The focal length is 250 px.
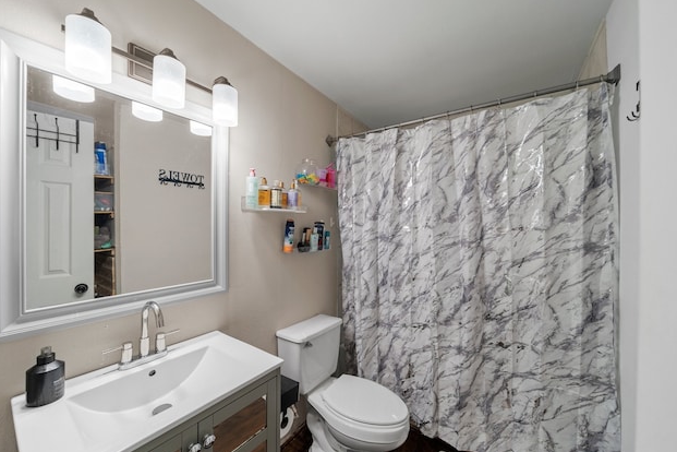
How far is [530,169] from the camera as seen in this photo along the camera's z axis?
1331 millimetres

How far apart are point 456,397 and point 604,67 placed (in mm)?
1933

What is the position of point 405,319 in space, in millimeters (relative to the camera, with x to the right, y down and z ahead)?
(441, 620, 1684)

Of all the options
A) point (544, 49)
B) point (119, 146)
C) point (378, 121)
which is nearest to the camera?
point (119, 146)

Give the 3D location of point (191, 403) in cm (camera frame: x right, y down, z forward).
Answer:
(-45, 54, 76)

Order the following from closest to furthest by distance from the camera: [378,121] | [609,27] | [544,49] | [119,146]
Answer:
[119,146] → [609,27] → [544,49] → [378,121]

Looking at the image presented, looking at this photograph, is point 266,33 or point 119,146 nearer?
point 119,146

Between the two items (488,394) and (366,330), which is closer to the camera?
(488,394)

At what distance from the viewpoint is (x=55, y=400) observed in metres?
0.73

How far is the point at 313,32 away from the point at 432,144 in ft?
3.01

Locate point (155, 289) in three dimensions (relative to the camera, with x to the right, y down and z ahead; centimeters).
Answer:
(-76, 27, 104)

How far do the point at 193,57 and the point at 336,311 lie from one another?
6.13 feet

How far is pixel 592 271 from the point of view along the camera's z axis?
4.00 feet

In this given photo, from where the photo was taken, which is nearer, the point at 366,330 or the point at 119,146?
the point at 119,146

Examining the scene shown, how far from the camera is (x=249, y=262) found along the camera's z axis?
1.42m

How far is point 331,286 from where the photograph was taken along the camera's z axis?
206 centimetres

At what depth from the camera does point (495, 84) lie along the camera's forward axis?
1.86 metres

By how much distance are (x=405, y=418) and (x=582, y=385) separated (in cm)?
88

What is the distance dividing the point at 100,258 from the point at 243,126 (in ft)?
2.88

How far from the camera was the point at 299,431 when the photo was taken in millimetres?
1708

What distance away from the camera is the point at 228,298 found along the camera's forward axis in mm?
1304

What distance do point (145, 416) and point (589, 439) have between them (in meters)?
1.96

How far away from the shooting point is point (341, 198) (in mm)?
1959
